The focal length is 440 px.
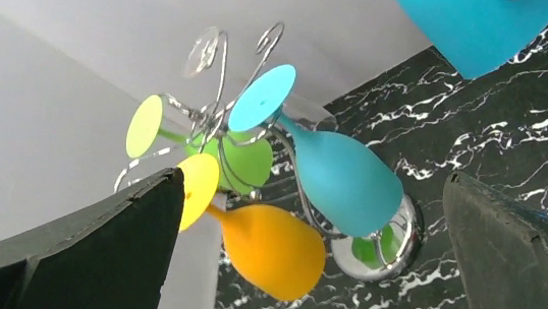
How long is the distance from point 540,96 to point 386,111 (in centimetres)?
25.3

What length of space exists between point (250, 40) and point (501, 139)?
0.434 m

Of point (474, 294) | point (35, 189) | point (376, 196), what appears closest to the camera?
point (474, 294)

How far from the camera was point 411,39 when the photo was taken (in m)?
0.737

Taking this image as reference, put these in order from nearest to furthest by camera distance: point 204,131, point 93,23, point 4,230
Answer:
point 204,131
point 4,230
point 93,23

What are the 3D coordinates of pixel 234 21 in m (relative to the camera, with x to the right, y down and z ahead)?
(-0.063, -0.220, 0.727)

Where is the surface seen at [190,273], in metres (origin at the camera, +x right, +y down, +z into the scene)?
(-0.148, 0.216, 0.832)

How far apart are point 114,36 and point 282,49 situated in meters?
0.286

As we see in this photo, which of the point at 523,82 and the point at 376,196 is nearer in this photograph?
the point at 376,196

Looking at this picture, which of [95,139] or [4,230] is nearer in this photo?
[4,230]

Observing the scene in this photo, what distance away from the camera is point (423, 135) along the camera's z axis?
667 mm

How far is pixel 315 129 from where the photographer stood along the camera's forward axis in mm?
865

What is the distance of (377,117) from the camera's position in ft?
2.490

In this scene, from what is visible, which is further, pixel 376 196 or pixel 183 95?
pixel 183 95

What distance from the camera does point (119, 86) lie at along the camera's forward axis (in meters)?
0.864

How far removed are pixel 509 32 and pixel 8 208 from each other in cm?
67.3

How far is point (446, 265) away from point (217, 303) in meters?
0.440

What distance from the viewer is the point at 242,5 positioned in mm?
701

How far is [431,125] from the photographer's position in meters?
0.666

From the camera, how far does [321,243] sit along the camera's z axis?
471 mm

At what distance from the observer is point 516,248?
91mm

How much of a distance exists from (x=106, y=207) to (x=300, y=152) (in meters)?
0.303

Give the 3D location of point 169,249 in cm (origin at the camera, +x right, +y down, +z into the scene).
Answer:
(-3.2, 2.9, 14.3)
